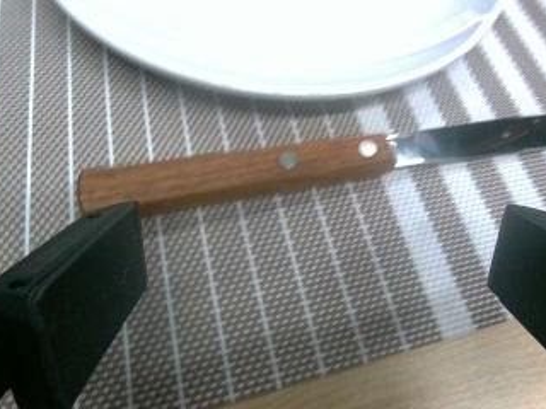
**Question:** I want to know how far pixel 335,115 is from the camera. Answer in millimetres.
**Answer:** 137

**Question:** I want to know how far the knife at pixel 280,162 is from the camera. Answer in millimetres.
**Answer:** 114

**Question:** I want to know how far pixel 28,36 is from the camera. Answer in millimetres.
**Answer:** 141

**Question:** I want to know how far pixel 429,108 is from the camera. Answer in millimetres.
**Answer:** 142

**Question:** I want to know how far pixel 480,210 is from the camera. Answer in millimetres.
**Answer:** 126

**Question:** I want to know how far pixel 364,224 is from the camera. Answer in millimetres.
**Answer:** 120

